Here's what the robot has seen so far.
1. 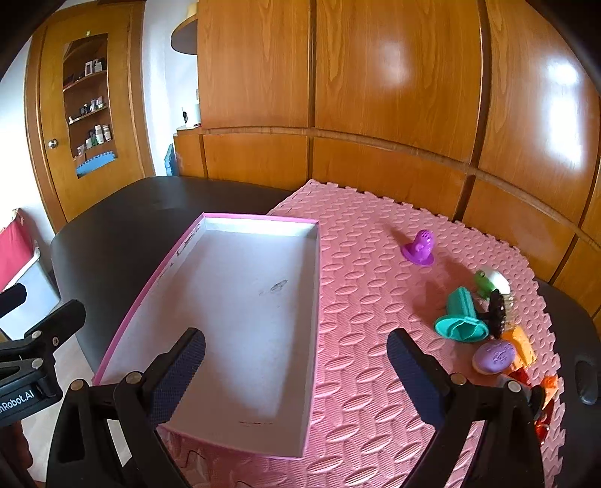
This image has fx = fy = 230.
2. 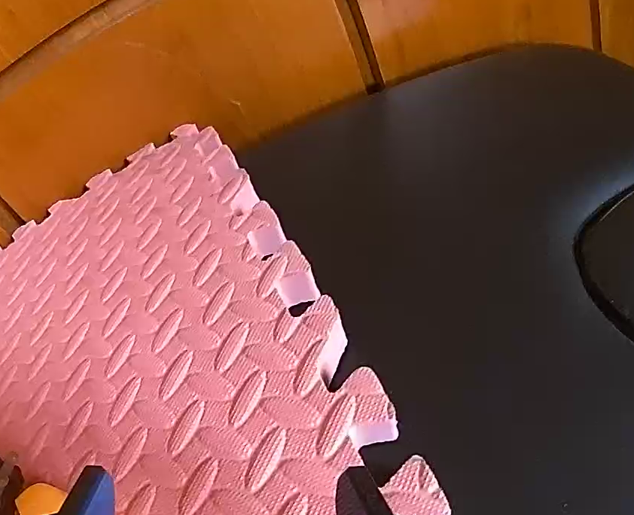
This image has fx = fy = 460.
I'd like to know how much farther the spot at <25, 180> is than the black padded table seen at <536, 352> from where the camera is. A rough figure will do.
From the viewpoint, the spot at <25, 180> is farther than the black padded table seen at <536, 352> by approximately 7 inches.
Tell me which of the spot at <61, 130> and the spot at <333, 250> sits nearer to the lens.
Of the spot at <61, 130> and the spot at <333, 250>, the lower depth value goes to the spot at <333, 250>.
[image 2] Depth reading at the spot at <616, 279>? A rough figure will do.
The spot at <616, 279> is at a depth of 9 inches.
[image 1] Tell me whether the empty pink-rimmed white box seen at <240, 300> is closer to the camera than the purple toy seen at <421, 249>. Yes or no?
Yes.
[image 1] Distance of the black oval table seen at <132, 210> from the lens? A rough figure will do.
From where the picture was taken, the black oval table seen at <132, 210> is about 21 inches away.
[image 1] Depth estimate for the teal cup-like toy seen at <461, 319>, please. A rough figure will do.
Seen from the camera, the teal cup-like toy seen at <461, 319> lies at a depth of 8 inches.
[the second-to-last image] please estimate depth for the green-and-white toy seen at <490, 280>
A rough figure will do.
The green-and-white toy seen at <490, 280> appears at a camera distance of 9 inches.
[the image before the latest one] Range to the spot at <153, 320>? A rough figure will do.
The scene depth at the spot at <153, 320> is 9 inches.
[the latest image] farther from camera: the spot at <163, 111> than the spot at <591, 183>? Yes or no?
Yes.
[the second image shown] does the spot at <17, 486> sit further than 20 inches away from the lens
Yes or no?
No.
